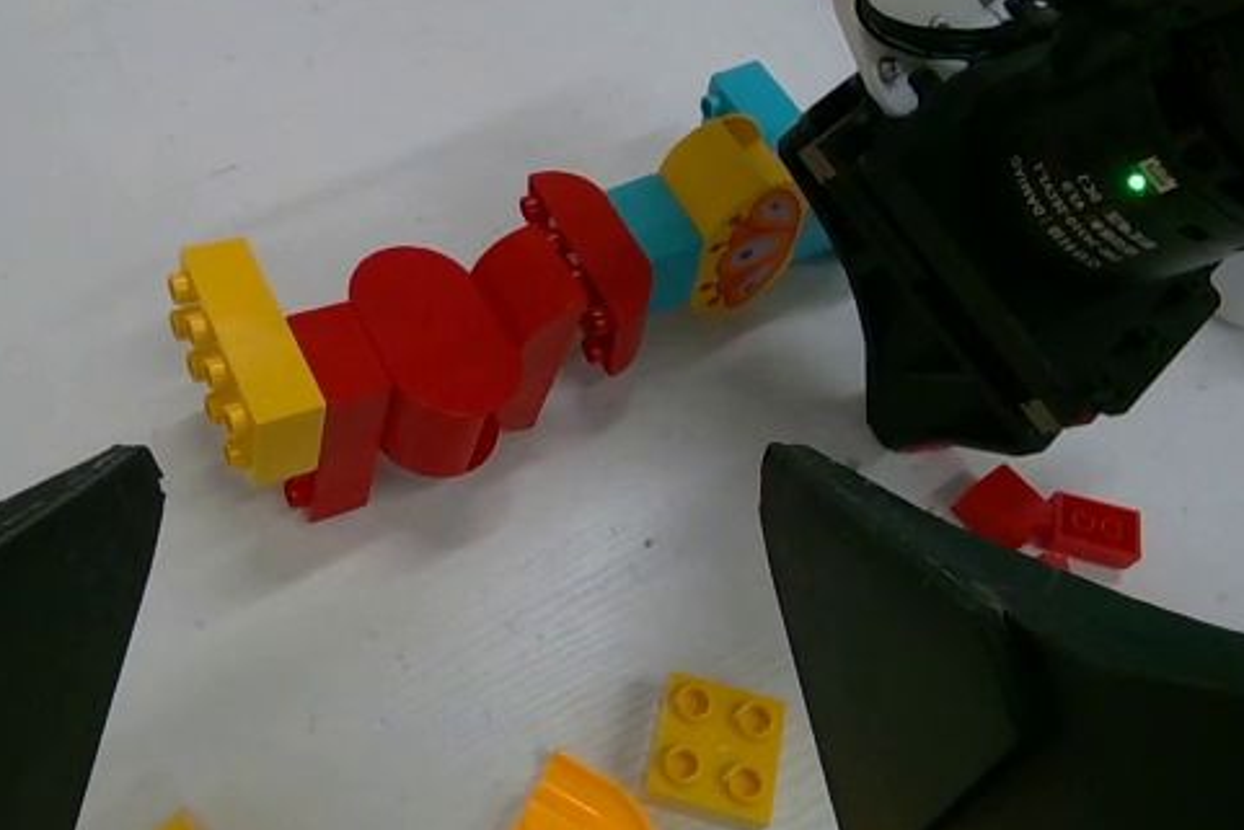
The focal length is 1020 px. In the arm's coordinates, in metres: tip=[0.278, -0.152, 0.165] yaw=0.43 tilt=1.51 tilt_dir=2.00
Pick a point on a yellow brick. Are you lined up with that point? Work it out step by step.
Yellow brick: pixel (717, 756)
Going straight down, the gripper lands at: (488, 743)
Error right in the picture ≈ 0.059 m
Error up in the picture ≈ -0.008 m
Picture right, in the arm's axes = (cos(yaw), sin(yaw)) = (cos(0.43), sin(0.43)) = (0.909, 0.417)
Picture up, in the arm's axes = (-sin(yaw), cos(yaw)) = (-0.417, 0.909)
Move = error right × picture right + error up × picture up = 0.059 × (0.909, 0.417) + (-0.008) × (-0.417, 0.909) = (0.057, 0.017) m
Goal = tip + move = (0.278, -0.152) + (0.057, 0.017) = (0.335, -0.135) m
Distance to move = √(0.057² + 0.017²) = 0.059 m
Lined up (within 0.02 m)? 0.059 ≥ 0.02, so no
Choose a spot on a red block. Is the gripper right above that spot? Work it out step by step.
Red block: pixel (531, 290)
Going straight down, the gripper lands at: (488, 743)
Error right in the picture ≈ 0.014 m
Error up in the picture ≈ 0.108 m
Picture right, in the arm's axes = (cos(yaw), sin(yaw)) = (cos(0.43), sin(0.43)) = (0.909, 0.417)
Picture up, in the arm's axes = (-sin(yaw), cos(yaw)) = (-0.417, 0.909)
Move = error right × picture right + error up × picture up = 0.014 × (0.909, 0.417) + 0.108 × (-0.417, 0.909) = (-0.032, 0.104) m
Goal = tip + move = (0.278, -0.152) + (-0.032, 0.104) = (0.246, -0.048) m
Distance to move = √((-0.032)² + 0.104²) = 0.109 m
Lined up (within 0.02 m)? 0.109 ≥ 0.02, so no
